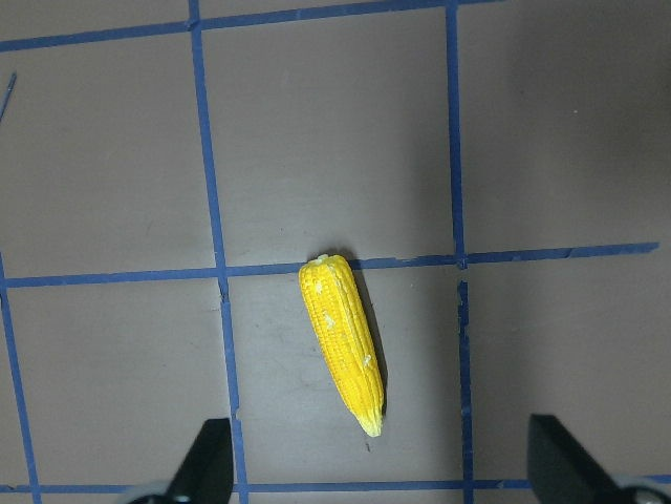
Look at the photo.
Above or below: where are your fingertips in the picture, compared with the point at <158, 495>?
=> above
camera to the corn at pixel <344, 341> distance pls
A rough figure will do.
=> 44 cm
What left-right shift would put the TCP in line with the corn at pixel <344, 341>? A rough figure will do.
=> 1 cm to the left
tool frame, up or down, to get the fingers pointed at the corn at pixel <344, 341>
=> down
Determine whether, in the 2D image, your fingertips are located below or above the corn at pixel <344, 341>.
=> below
